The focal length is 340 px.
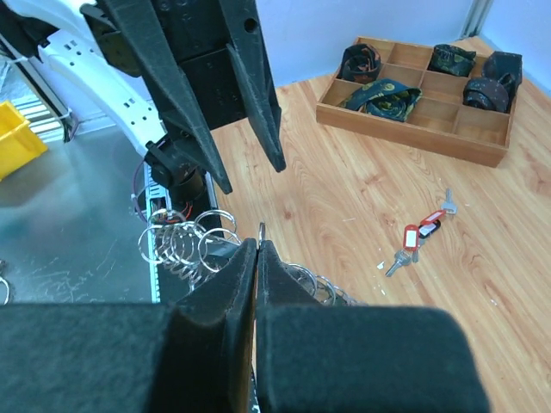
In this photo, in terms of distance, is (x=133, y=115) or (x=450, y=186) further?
(x=450, y=186)

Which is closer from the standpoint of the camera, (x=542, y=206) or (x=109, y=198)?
(x=542, y=206)

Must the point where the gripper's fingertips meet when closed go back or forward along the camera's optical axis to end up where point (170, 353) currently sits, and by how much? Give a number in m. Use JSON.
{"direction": "back", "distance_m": 0.115}

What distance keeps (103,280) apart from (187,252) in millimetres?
148

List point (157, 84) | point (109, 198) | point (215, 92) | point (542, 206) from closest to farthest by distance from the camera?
point (157, 84) < point (215, 92) < point (542, 206) < point (109, 198)

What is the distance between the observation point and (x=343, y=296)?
19.44 inches

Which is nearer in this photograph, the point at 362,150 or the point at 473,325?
the point at 473,325

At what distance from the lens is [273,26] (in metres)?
0.736

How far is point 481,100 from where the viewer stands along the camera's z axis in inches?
23.60

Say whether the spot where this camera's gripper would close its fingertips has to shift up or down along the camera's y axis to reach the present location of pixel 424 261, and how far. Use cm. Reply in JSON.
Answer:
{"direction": "down", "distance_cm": 7.0}

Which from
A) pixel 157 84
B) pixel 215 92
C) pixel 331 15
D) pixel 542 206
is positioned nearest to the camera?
pixel 157 84

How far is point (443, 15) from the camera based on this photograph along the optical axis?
0.817m

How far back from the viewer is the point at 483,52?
0.794 metres

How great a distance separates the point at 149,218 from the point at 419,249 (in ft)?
1.506

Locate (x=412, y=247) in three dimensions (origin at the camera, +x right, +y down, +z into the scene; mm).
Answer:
(220, 68, 525)

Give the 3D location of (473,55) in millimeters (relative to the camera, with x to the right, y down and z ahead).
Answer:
(395, -294, 654)

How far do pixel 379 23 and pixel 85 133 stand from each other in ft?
2.413

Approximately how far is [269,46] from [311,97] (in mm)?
157

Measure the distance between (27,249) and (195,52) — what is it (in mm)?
584

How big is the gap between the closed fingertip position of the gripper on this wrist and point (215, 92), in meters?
0.124

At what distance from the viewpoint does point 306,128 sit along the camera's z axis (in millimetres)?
700

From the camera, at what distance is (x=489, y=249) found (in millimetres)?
514

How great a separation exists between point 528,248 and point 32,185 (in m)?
0.915

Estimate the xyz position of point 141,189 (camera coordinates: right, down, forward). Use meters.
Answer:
(-0.256, -0.028, 0.650)

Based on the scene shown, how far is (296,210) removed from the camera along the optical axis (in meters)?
0.590

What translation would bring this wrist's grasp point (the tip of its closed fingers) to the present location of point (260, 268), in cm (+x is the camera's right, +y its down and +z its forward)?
(0.2, 0.1, -4.1)

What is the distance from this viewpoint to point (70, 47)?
1.512 feet
